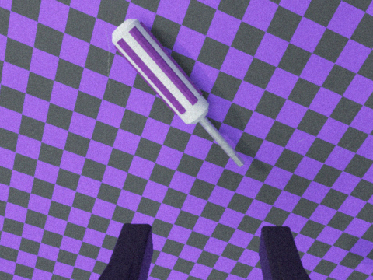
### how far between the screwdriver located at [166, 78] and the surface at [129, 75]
Estimated: 3.1 cm.

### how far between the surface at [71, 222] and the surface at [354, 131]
Estimated: 20.7 cm.

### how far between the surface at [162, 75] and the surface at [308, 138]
Estimated: 10.0 cm.

